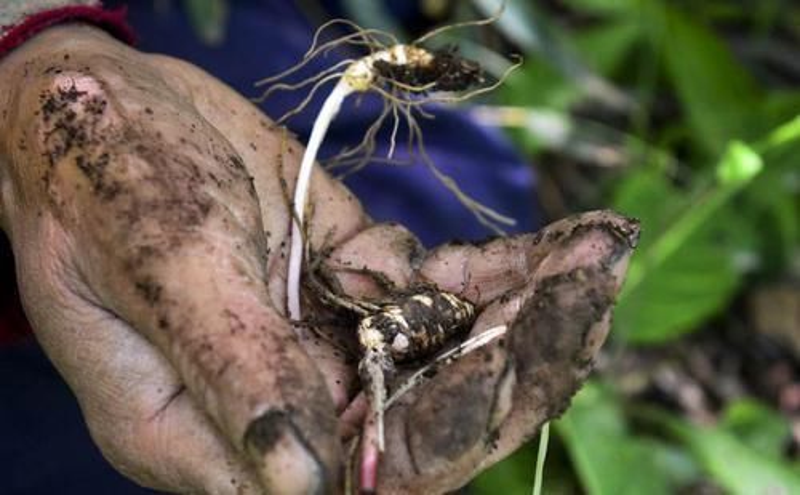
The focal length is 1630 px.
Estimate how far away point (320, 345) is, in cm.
36.3
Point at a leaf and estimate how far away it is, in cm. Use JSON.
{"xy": [684, 250], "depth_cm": 52.7}
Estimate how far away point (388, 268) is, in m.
0.38
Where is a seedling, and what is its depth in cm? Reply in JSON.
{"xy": [400, 101], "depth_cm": 41.4}
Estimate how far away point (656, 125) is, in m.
0.63
